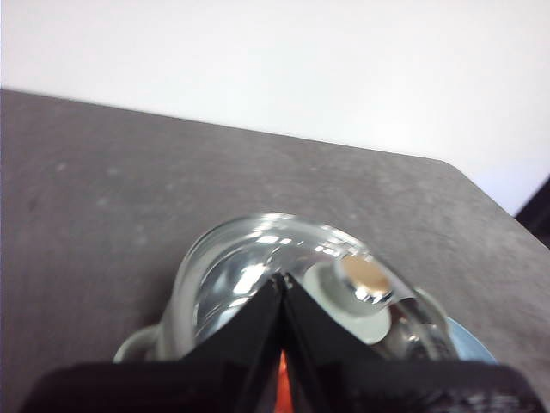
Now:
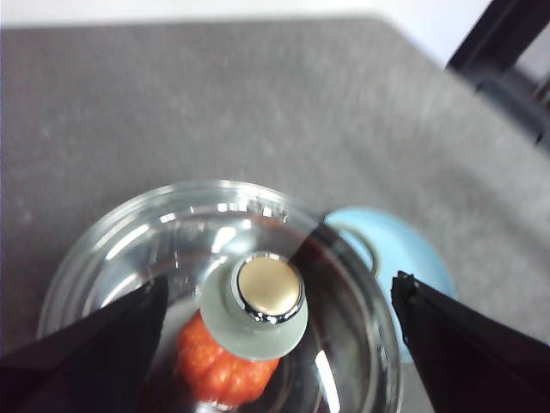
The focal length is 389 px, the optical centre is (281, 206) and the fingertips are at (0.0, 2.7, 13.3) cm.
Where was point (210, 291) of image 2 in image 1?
[314, 279]
